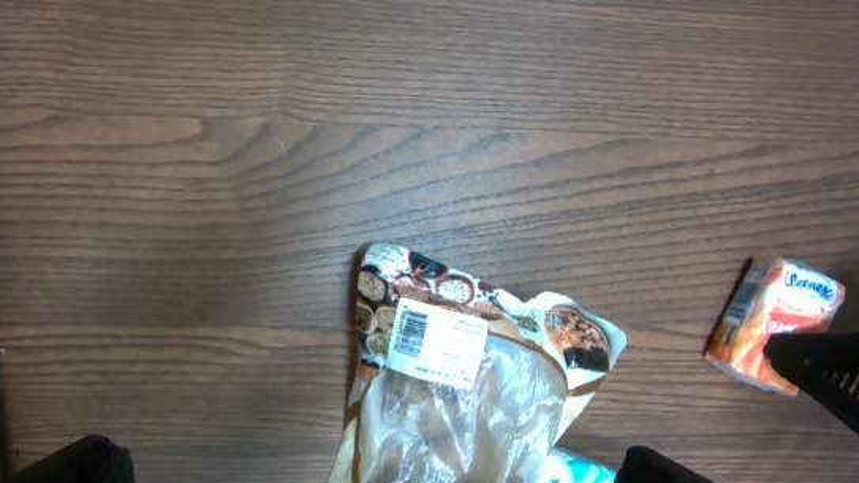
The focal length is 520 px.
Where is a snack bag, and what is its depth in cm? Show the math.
Pixel: (787, 301)
Opposite edges: (746, 382), (804, 264)
Size in pixels = sqrt((804 - 746)**2 + (382 - 264)**2) = 131 px
Actual size ~ 8.1 cm
Distance from the camera = focal length * actual size / size in pixels = 520 * 8.1 / 131 = 32.2 cm
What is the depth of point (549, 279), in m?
0.324
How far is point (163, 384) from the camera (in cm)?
30.4
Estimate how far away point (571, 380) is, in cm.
28.2
